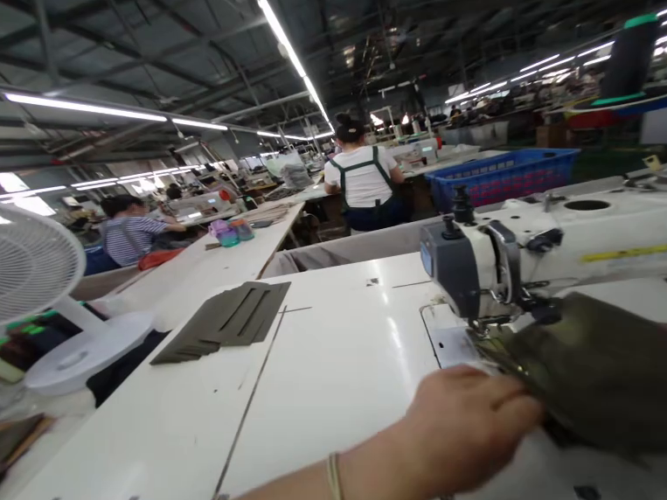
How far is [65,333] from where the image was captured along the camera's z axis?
73.0 centimetres

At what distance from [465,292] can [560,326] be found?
145 mm

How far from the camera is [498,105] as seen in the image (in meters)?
5.83

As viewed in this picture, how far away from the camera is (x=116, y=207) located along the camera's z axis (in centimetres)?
202.2

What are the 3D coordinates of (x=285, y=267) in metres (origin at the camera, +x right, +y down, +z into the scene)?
(-0.170, 0.084, 0.984)

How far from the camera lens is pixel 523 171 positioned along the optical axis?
4.391 ft

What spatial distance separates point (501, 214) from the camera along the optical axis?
251 mm

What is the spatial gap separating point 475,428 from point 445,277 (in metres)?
0.14

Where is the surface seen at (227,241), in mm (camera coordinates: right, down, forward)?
(-490, -57, 1283)

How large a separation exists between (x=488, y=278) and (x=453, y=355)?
0.18 m

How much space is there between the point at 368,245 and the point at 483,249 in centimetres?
75.5

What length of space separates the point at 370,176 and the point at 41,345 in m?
1.46

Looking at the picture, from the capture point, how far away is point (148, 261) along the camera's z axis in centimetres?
139.7

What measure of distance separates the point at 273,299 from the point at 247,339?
0.13 m

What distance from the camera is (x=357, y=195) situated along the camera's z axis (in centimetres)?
151.5

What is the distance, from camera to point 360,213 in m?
1.62

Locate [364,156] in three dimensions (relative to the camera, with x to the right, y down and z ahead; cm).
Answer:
(16.8, -67.0, 143.8)

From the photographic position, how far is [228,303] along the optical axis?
0.62m
